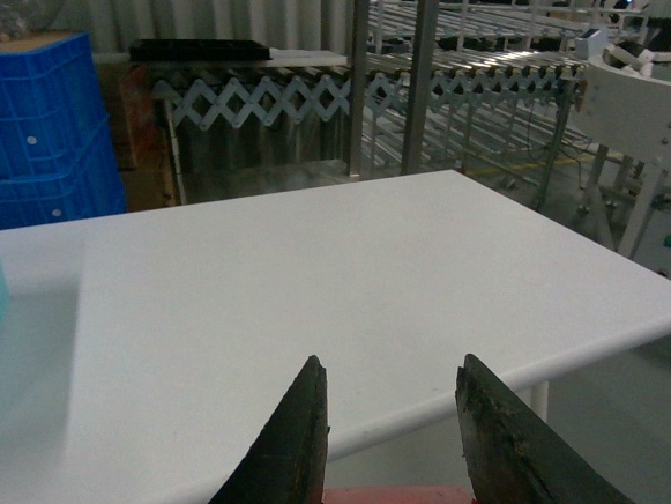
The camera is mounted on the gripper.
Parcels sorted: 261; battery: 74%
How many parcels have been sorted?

261 parcels have been sorted.

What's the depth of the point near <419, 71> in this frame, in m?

1.14 m

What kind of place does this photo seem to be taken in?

A warehouse or industrial workspace.

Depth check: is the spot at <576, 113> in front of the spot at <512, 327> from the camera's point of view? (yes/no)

no

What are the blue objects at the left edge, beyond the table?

They are stacked blue plastic crates.

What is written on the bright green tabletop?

The tabletop is white and has no visible writing.

